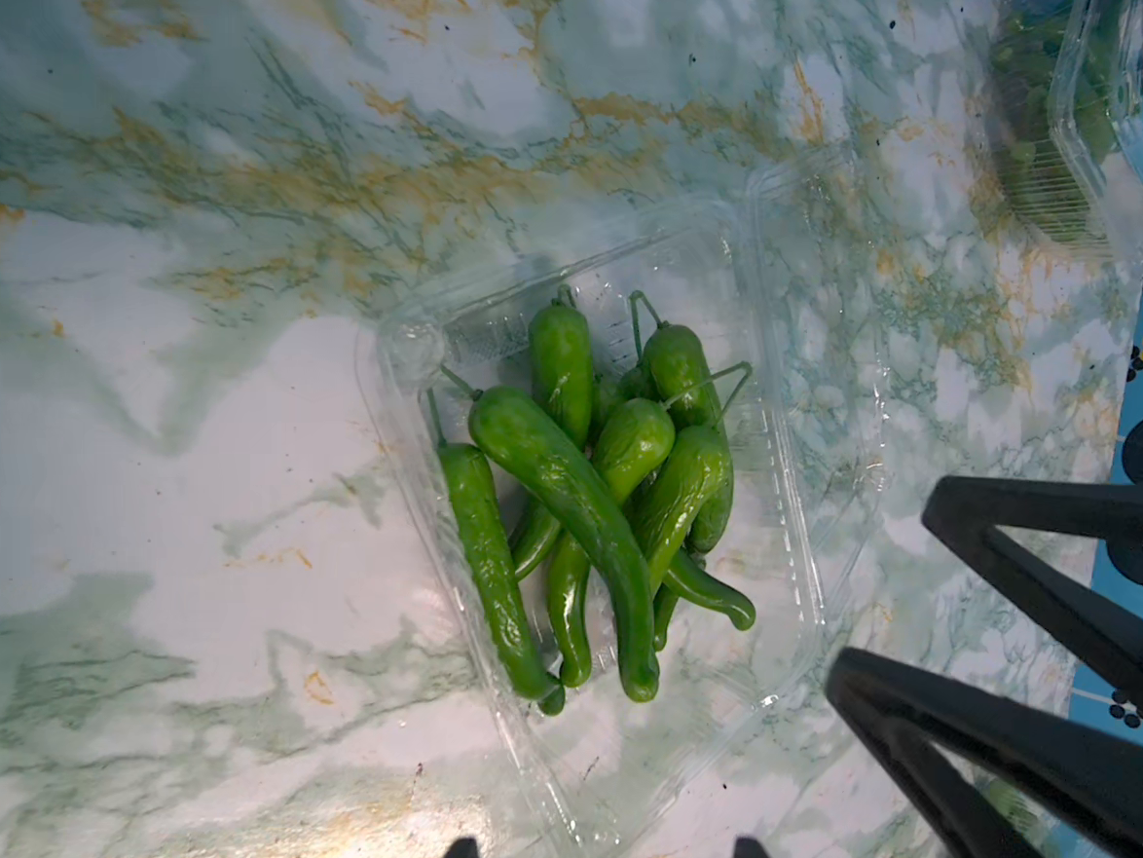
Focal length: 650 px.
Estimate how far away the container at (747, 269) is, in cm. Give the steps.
Physical size ≈ 23.5 cm
Opposite edges: (591, 228), (771, 707)
Size in the image = √((771 − 591)² + (707 − 228)²) = 512 px
Depth = focal length × physical size / size in the image = 650 × 23.5 / 512 = 29.8 cm
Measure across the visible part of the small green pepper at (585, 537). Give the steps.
Physical size ≈ 10.8 cm
Opposite edges: (495, 389), (657, 656)
Size in the image = √((657 − 495)² + (656 − 389)²) = 312 px
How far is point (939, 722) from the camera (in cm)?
11.8
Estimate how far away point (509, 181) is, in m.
0.225
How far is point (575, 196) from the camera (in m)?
0.241
